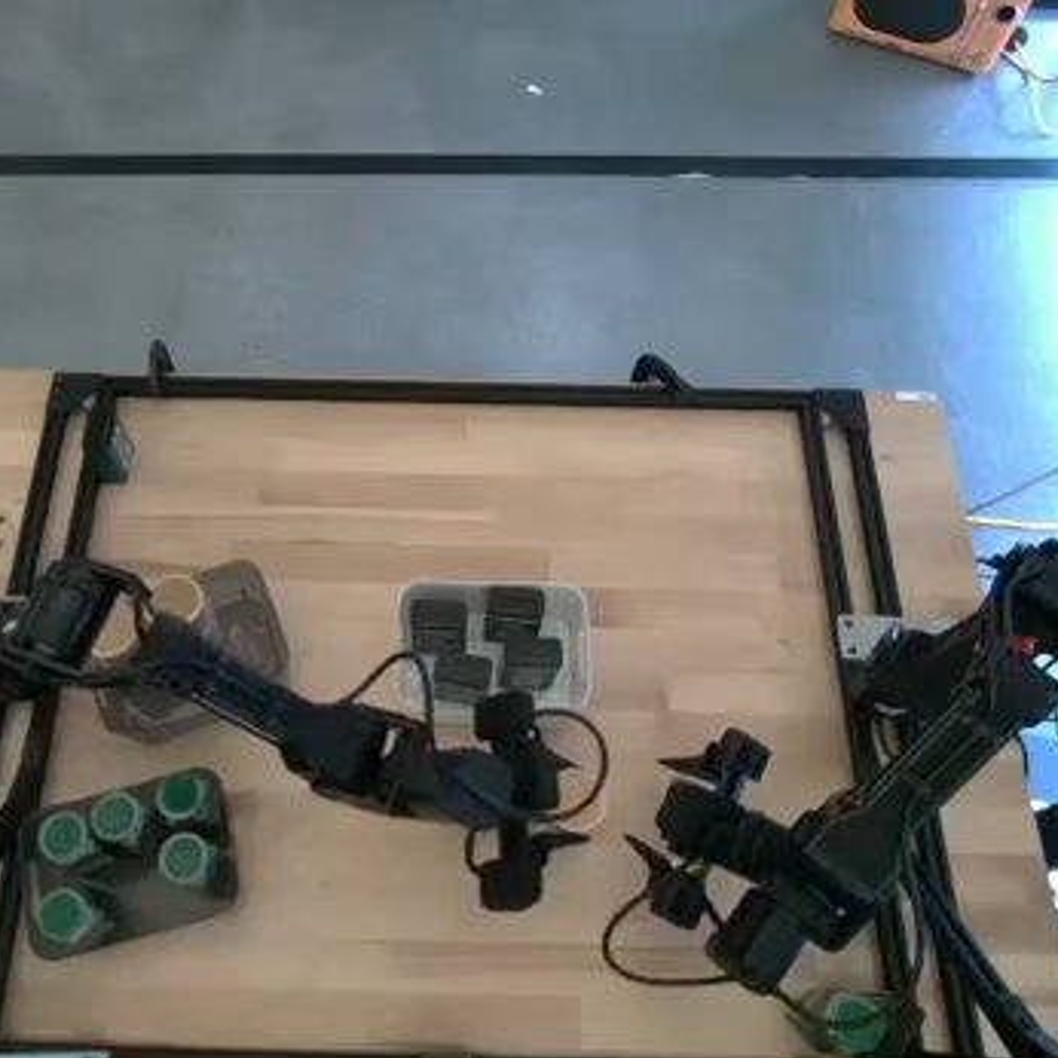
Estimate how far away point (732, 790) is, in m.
0.887
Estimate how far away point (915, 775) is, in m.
0.688
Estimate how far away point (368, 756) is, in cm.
80.0
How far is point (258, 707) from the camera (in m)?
0.747
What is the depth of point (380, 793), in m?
0.786
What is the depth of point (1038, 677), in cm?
64.8
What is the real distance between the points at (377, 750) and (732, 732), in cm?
32.8
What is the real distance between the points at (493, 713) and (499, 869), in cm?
14.1
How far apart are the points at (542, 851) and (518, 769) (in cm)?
8.6
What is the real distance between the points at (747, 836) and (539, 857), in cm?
17.8
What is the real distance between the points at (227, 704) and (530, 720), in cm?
29.5
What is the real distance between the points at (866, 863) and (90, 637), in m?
0.594
